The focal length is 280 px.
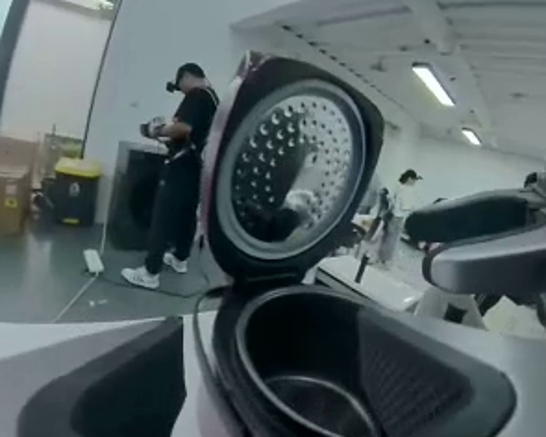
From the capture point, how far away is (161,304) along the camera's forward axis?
5.614 feet

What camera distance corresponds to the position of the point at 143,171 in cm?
202.2

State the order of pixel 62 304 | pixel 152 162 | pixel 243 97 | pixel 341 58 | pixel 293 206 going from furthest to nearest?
pixel 341 58
pixel 152 162
pixel 62 304
pixel 293 206
pixel 243 97

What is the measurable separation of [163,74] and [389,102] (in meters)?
4.137

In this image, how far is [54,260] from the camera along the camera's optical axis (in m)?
1.696

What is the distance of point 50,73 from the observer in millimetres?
2051

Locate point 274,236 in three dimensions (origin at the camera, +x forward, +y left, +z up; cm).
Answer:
(36.1, -0.2, -2.3)

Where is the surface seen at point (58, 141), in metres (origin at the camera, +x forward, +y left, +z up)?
(2.343, 2.180, 0.714)

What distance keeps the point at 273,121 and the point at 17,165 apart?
2.621 metres

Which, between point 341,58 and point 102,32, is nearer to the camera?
point 102,32

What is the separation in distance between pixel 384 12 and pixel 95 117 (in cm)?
295.2

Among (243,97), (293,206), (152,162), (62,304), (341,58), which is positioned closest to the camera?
(243,97)

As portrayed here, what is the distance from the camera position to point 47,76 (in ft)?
6.710

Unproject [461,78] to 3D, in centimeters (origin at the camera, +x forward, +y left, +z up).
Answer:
(268.3, -225.5, 158.1)

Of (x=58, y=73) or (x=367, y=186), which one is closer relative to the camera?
(x=367, y=186)

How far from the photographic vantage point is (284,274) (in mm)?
386

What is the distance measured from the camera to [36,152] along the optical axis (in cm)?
196.4

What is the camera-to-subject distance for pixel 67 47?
80.40 inches

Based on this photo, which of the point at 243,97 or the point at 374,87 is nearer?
the point at 243,97

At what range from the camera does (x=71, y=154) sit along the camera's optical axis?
8.083 feet

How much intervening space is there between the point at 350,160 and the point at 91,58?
305.8cm

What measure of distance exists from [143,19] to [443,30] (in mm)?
2818

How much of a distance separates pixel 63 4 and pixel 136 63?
0.979 metres
